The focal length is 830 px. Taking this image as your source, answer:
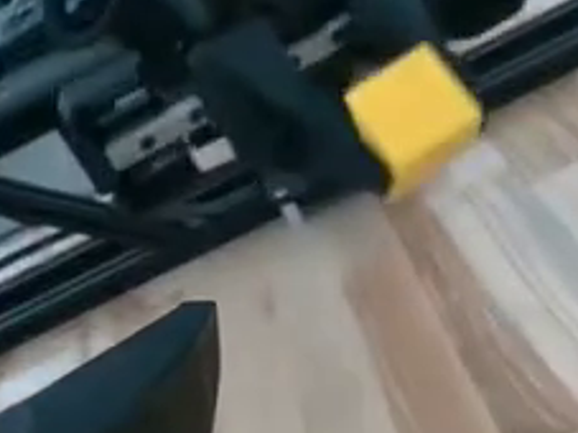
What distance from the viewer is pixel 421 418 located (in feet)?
1.299

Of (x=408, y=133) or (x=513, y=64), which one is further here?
(x=513, y=64)

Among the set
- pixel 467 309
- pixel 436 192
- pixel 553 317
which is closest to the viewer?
pixel 553 317

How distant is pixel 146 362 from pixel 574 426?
0.310m

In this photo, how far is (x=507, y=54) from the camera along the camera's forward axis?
2.024ft

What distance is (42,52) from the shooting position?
3.332 ft

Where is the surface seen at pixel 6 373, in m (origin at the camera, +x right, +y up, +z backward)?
(-0.197, -0.110, -0.597)

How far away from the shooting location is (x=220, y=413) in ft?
1.518

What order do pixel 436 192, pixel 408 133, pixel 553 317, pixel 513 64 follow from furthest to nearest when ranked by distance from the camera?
pixel 513 64 > pixel 436 192 > pixel 553 317 > pixel 408 133

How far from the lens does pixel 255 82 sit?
269 mm

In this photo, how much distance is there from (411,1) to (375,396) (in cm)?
22.3

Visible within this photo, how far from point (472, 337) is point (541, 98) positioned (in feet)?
0.748

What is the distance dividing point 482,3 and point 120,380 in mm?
279

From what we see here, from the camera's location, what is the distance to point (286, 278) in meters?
0.537

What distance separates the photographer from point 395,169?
0.771 feet

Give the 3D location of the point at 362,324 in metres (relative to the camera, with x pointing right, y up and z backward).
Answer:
(0.043, -0.062, -0.469)

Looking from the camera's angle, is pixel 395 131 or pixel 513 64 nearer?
pixel 395 131

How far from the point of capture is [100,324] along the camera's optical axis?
0.595 m

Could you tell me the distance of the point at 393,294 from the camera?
477 millimetres

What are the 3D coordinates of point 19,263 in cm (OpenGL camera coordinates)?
(-22.0, -3.9, -69.7)

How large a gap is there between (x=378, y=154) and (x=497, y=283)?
233mm

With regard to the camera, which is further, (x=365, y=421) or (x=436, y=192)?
(x=436, y=192)

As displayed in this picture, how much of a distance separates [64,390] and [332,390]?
0.369m
